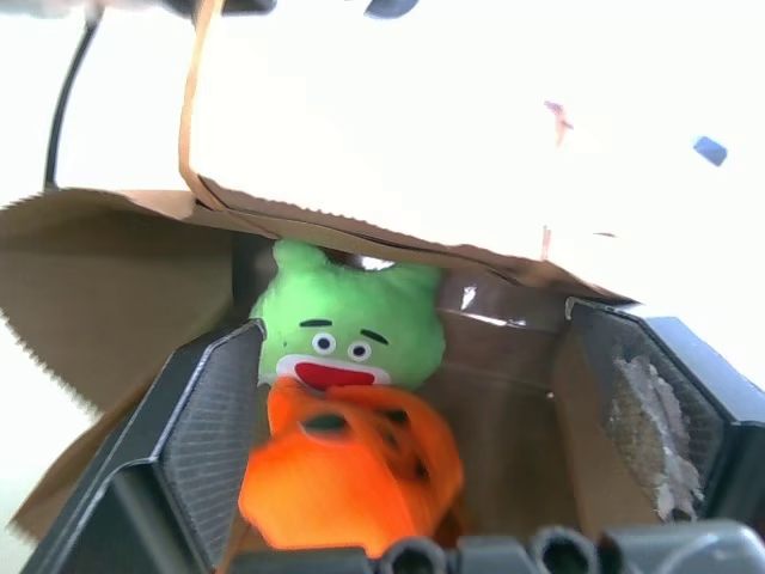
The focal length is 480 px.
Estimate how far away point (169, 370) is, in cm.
7.5
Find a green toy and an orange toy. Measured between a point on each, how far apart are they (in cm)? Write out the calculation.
Green toy: pixel (349, 329), depth ≈ 20.1 cm
Orange toy: pixel (353, 472), depth ≈ 14.1 cm
Difference across the image ≈ 3.8 cm
Depth difference = 20.1 − 14.1 = 6.0 cm
Total distance = √(difference across the image² + depth difference²) = √(3.8² + 6.0²) = 7.1 cm
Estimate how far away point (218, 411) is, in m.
0.078
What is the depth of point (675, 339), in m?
0.073
